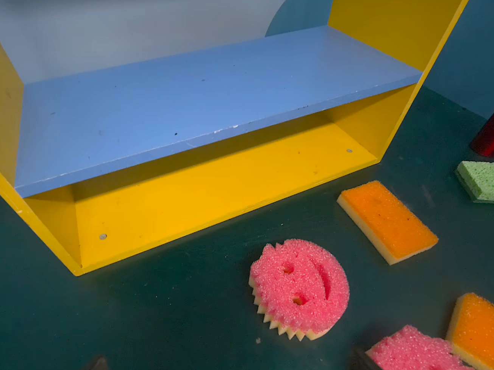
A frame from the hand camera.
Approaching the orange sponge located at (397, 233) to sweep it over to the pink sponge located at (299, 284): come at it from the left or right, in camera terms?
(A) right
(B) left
(A) right
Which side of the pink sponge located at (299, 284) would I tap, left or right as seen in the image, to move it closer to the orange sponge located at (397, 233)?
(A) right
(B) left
(B) left
